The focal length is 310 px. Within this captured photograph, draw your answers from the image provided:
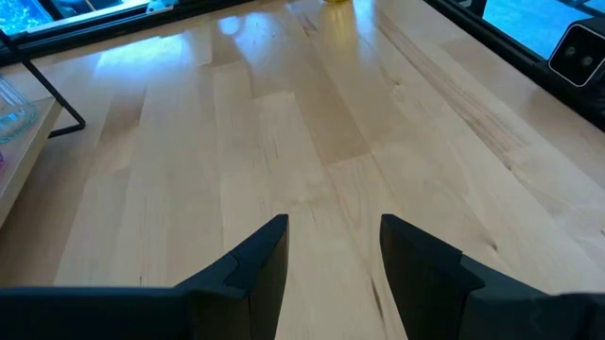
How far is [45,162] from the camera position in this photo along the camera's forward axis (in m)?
0.343

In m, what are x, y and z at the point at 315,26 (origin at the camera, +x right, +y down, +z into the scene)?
(0.015, -0.219, 0.454)

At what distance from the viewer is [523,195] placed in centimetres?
23.0

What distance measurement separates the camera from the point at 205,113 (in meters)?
0.356

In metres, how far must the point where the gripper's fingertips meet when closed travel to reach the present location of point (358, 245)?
0.123

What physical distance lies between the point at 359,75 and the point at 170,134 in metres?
0.227

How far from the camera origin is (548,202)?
22.3cm

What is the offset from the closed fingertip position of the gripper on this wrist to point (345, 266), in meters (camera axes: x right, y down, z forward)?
(0.018, 0.047, 0.106)

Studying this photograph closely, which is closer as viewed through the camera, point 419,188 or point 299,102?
point 419,188

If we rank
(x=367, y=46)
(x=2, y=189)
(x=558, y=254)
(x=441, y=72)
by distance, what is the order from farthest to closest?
(x=367, y=46) → (x=441, y=72) → (x=2, y=189) → (x=558, y=254)

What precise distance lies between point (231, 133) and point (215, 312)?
0.979 feet

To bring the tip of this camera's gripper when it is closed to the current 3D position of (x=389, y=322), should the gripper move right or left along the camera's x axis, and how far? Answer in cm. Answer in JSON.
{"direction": "right", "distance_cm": 4.2}

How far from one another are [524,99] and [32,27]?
32.05 inches

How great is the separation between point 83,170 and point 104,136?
0.053m

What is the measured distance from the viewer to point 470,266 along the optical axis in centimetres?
6.8

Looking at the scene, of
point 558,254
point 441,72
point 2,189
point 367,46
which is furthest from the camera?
point 367,46

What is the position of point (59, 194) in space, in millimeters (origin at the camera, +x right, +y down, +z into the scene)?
(-250, 21, 308)

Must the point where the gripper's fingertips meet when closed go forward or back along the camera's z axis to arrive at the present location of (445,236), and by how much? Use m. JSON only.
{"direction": "forward", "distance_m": 0.109}

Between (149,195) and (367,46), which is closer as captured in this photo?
(149,195)

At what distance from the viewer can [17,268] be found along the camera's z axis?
25.7 cm

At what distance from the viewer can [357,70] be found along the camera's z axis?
36.6cm

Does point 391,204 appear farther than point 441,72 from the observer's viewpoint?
No

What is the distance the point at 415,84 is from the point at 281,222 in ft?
0.954

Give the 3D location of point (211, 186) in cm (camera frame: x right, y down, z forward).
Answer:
(-8.7, 1.2, 28.3)

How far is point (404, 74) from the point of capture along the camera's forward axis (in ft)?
1.138

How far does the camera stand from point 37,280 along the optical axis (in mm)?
246

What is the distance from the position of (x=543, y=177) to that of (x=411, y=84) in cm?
15.6
